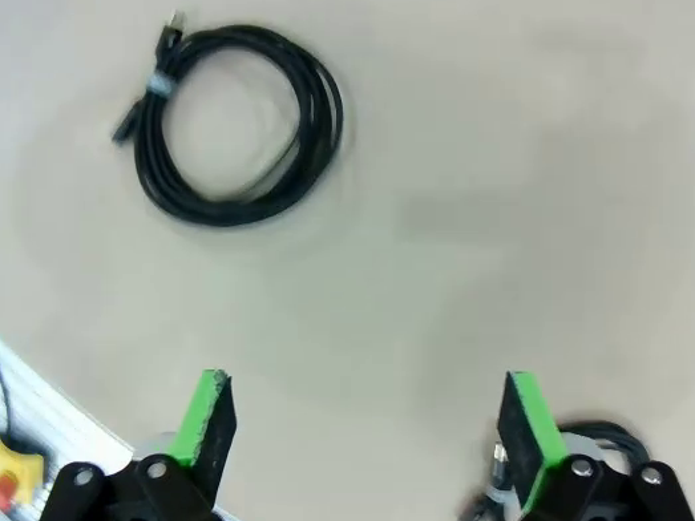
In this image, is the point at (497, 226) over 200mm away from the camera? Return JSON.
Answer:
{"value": true}
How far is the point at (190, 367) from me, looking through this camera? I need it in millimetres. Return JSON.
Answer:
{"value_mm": 330}
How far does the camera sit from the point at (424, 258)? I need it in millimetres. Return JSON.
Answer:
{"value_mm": 307}
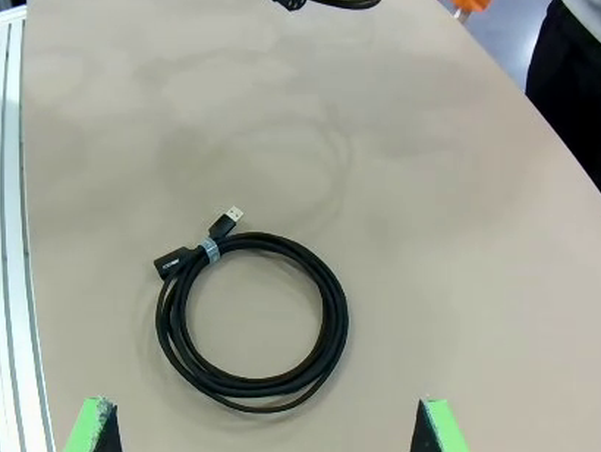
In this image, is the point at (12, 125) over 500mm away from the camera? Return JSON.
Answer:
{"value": true}
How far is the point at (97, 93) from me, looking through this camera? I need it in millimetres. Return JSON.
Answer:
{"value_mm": 566}
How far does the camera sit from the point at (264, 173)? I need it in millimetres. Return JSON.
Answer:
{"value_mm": 512}
